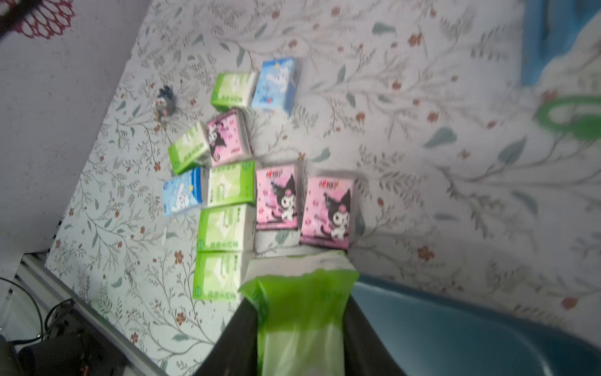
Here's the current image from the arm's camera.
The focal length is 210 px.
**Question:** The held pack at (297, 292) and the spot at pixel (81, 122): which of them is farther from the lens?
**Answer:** spot at pixel (81, 122)

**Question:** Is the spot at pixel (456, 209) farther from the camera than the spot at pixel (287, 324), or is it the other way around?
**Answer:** spot at pixel (456, 209)

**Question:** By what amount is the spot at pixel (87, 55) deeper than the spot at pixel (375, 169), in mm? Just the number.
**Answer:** 264

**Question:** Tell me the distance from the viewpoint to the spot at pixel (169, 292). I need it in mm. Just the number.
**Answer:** 311

